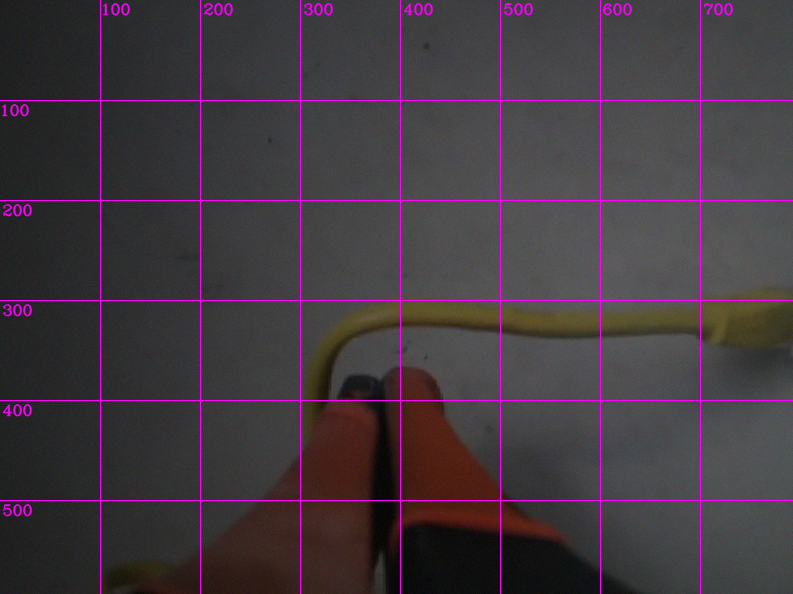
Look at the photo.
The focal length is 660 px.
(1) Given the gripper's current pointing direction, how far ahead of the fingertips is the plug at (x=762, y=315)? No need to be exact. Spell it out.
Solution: three centimetres
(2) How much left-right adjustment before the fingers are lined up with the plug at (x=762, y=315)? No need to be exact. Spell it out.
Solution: eight centimetres right
